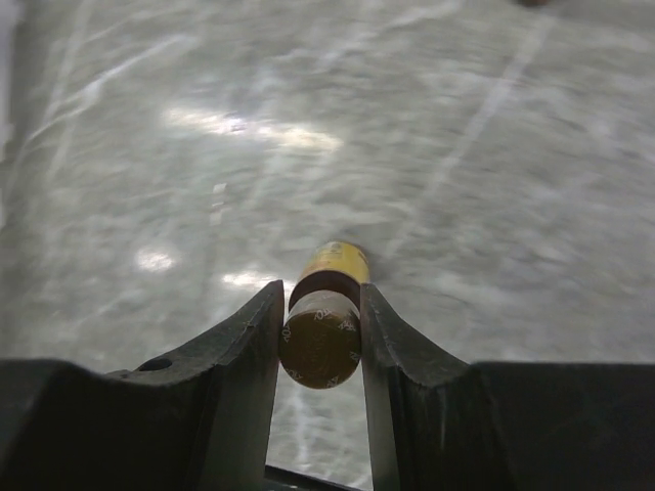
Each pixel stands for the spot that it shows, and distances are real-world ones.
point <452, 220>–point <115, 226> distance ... 256 millimeters.
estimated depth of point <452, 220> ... 280 millimeters.
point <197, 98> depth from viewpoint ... 294 millimeters.
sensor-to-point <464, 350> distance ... 288 millimeters.
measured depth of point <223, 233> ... 302 millimeters.
